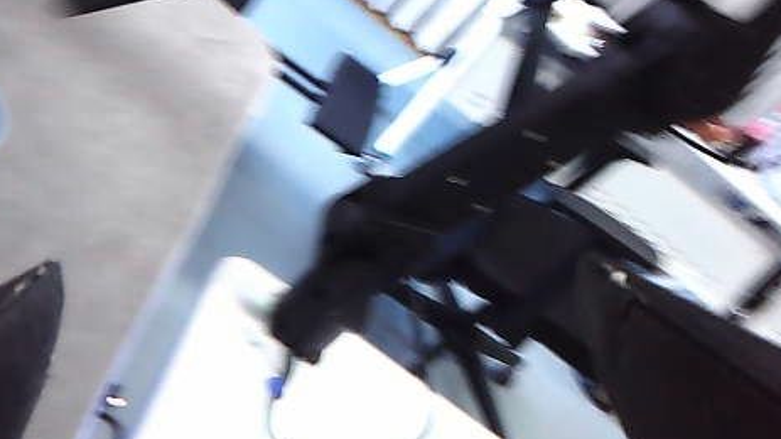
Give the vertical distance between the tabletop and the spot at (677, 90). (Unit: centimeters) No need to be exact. 35 centimeters.
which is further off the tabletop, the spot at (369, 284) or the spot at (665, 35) The spot at (665, 35).
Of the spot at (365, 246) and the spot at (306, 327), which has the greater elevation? The spot at (365, 246).
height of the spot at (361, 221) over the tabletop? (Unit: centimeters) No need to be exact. 14 centimeters.
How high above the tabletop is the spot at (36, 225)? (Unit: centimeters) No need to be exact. 0 centimeters.
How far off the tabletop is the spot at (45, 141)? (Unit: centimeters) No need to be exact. 0 centimeters.
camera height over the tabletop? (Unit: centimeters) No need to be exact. 42 centimeters.
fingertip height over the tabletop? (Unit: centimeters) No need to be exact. 34 centimeters.
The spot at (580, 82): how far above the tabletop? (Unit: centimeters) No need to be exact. 31 centimeters.
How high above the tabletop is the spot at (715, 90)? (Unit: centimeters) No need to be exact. 36 centimeters.
